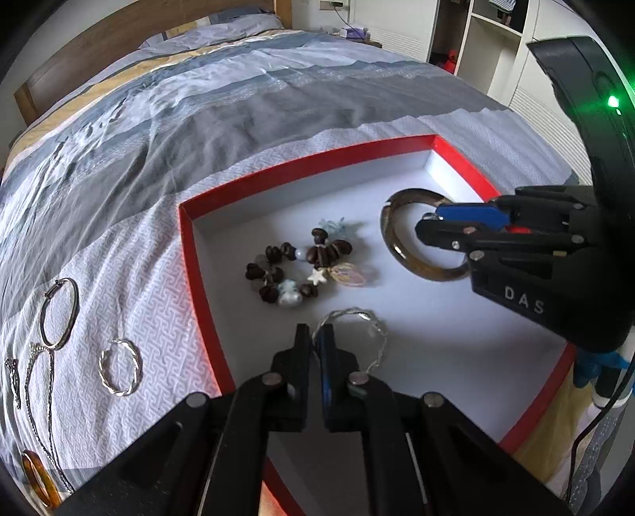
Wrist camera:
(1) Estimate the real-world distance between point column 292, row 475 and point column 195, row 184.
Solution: roughly 0.219 m
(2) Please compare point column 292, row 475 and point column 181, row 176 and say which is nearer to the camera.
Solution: It looks like point column 292, row 475 is nearer.
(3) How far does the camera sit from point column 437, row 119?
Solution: 0.243 m or so.
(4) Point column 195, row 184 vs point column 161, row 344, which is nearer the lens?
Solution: Going with point column 161, row 344.
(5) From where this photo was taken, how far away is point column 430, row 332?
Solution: Somewhere near 0.128 m.
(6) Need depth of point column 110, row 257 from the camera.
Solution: Approximately 0.148 m.
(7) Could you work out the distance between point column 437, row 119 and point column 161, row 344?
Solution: Around 0.366 m, point to point.
